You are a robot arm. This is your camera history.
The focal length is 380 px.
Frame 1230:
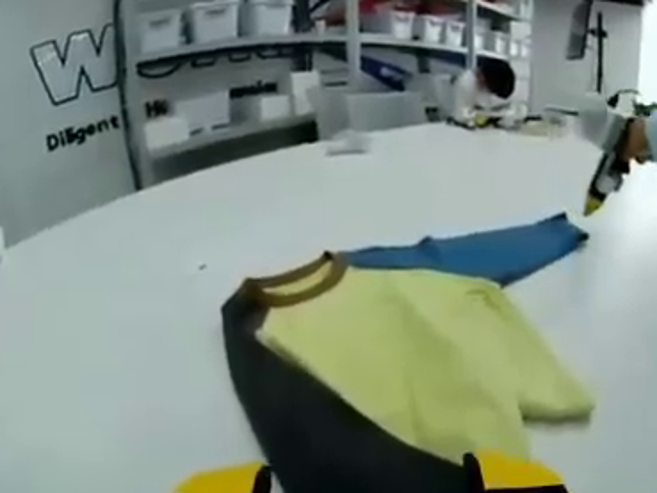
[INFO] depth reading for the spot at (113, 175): 2.29 m
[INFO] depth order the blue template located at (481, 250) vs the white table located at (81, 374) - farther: the blue template
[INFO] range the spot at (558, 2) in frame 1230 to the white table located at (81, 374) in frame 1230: 6.54 m
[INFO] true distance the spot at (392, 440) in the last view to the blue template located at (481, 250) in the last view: 0.34 m
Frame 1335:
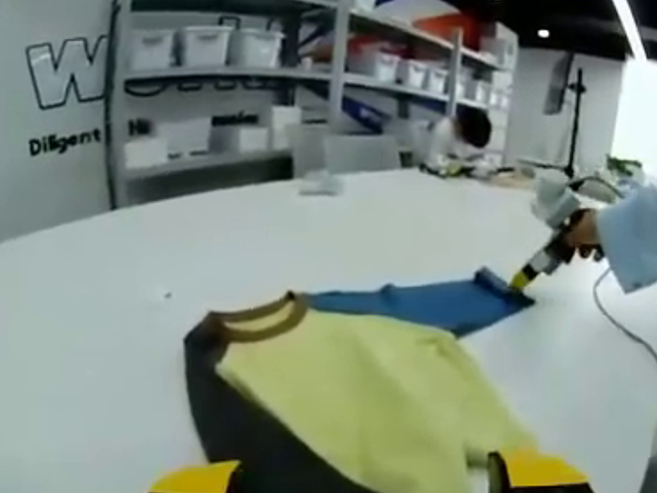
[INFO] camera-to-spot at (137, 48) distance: 1.70 m
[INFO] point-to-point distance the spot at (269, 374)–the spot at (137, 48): 2.09 m
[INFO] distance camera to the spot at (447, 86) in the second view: 3.41 m
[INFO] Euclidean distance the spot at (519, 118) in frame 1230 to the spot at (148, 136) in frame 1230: 1.90 m
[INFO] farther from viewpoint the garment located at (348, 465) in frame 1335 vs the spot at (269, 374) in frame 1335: the spot at (269, 374) in frame 1335
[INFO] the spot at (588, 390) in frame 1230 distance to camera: 0.25 m
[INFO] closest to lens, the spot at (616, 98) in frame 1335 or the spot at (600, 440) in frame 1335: the spot at (600, 440) in frame 1335
